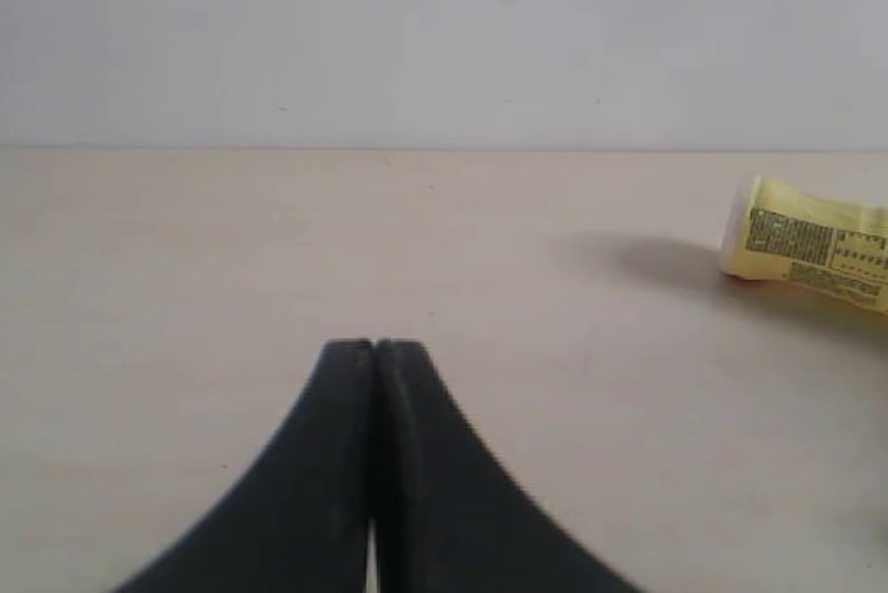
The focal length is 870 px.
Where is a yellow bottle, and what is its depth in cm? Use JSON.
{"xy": [835, 254], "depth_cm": 51.3}
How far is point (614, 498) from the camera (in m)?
0.382
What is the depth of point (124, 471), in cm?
39.4
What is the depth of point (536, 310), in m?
0.512
